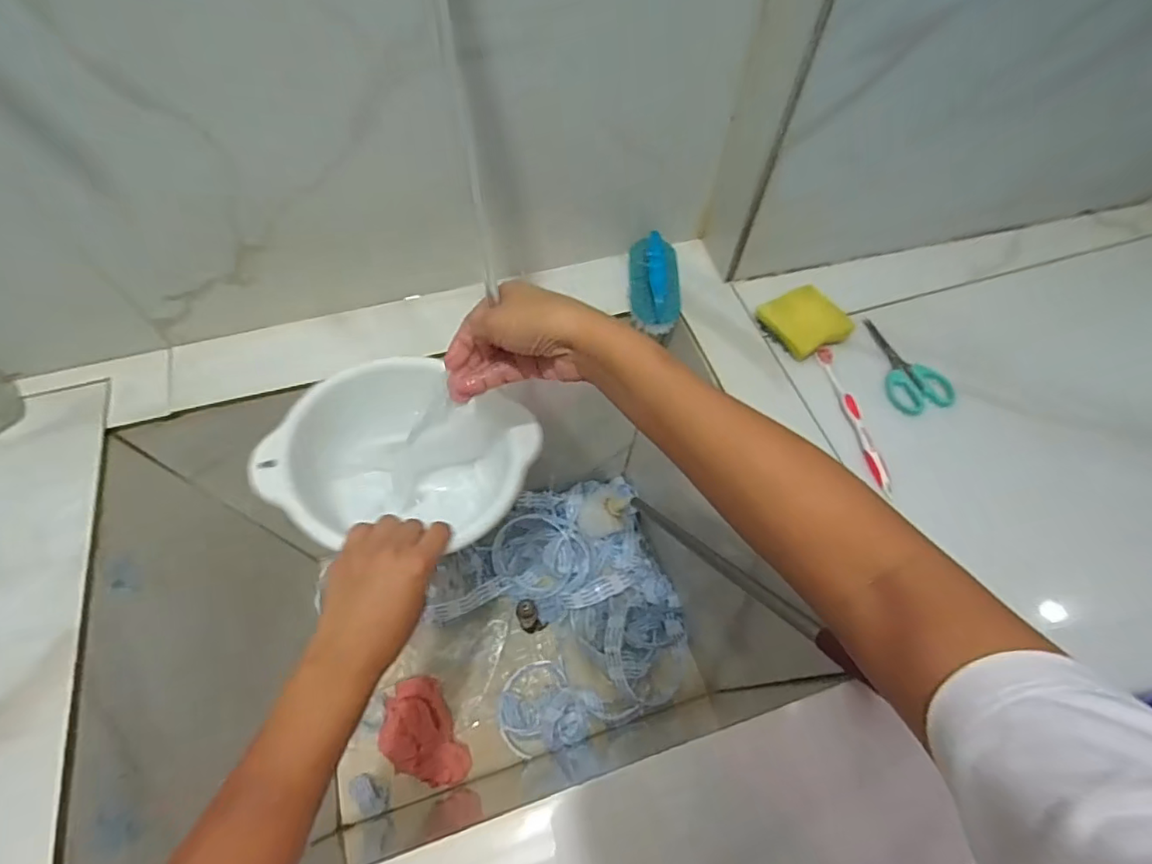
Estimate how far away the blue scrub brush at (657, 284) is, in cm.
60.2
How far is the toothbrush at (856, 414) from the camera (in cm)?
53.8
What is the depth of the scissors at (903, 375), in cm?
57.5
